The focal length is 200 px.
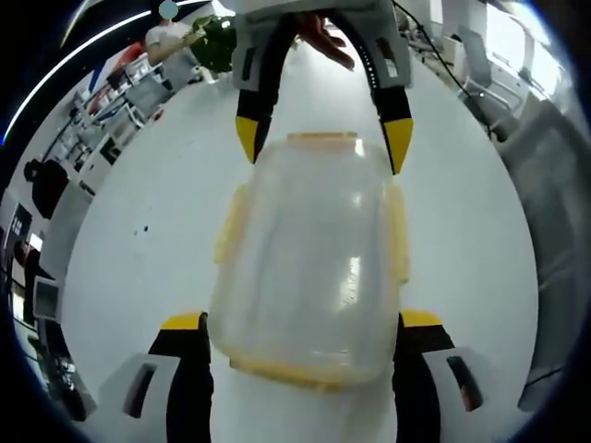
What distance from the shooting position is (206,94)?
51.7cm

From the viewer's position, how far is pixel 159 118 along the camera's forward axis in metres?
0.562

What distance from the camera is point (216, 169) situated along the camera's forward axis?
0.895 feet

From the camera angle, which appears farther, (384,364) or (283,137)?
(283,137)

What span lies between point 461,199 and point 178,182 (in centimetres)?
41.3

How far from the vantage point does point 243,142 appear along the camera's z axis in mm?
148

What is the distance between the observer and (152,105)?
117.7cm

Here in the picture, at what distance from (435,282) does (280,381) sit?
0.162 meters

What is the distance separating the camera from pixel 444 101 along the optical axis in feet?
0.885

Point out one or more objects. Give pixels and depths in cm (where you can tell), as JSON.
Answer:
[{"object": "white table", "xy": [138, 230], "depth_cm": 25.5}, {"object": "clear rectangular plastic food container", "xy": [305, 267]}]

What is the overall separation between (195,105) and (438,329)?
0.719 metres

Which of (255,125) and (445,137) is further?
(445,137)

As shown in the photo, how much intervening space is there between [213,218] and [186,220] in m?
0.048

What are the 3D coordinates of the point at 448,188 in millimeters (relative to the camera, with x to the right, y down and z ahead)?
(176, -40, 182)

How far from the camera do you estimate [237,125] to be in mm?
138

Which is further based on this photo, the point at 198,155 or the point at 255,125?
the point at 198,155

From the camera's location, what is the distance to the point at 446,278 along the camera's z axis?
0.140 meters

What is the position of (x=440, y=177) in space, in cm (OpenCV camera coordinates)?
(17.2, -5.5, 19.1)
